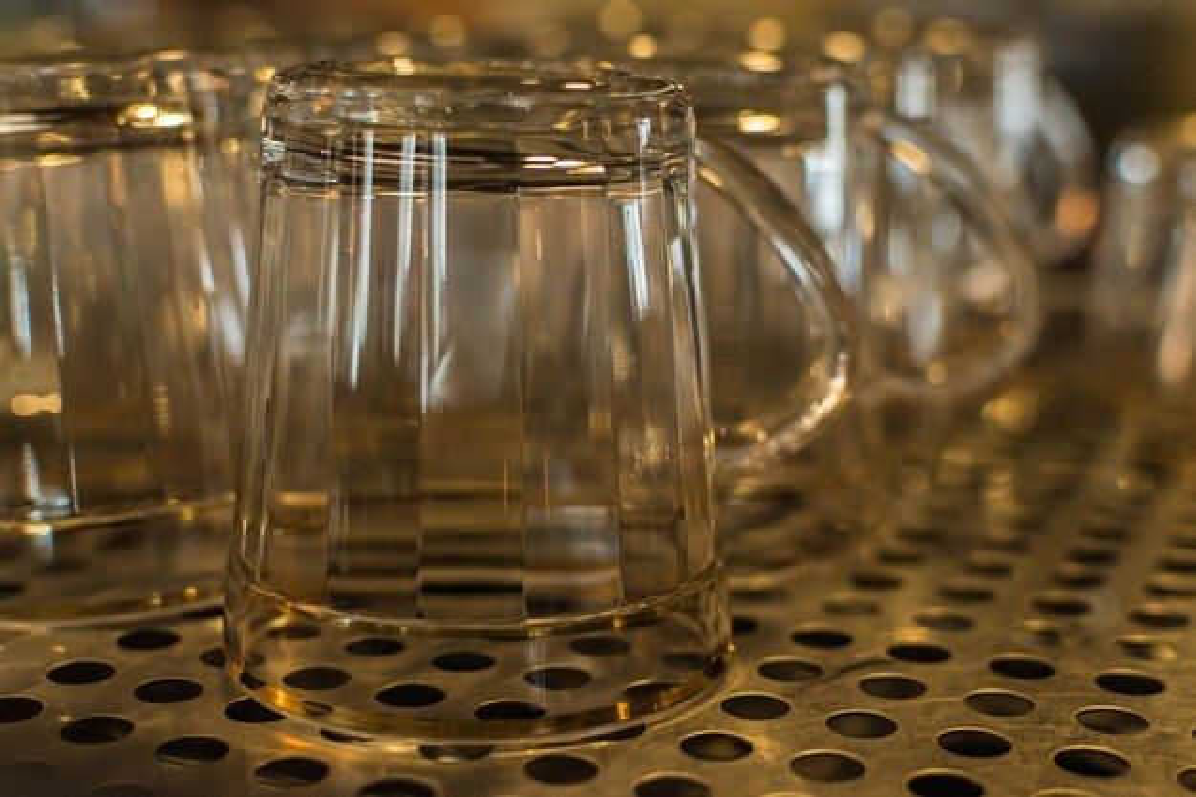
Work out how long the metal drainage hole @ (x=862, y=725) is.
I'd say 1 centimetre.
The glass base @ (x=478, y=667) — real length?
Probably 8 centimetres.
Looking at this photo, what's the depth of the drinking glass @ (x=490, y=404)?
That's 42 centimetres.
